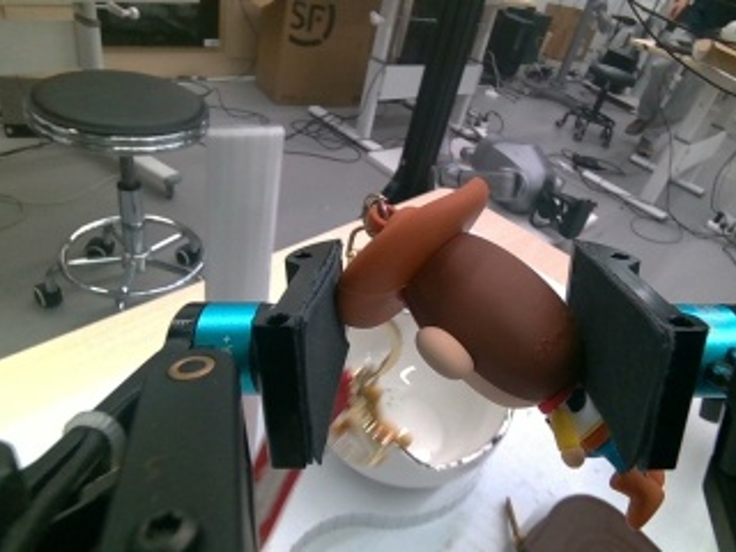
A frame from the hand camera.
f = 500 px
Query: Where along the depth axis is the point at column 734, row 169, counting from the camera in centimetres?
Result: 298.3 centimeters.
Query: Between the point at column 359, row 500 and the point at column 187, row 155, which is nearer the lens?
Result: The point at column 359, row 500.
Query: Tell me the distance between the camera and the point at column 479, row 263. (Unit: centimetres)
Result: 10.7 centimeters.
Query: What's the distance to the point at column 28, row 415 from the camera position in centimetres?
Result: 33.8 centimeters.
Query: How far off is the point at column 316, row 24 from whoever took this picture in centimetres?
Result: 235.2 centimeters.
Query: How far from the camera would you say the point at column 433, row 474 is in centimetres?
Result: 28.5 centimeters.
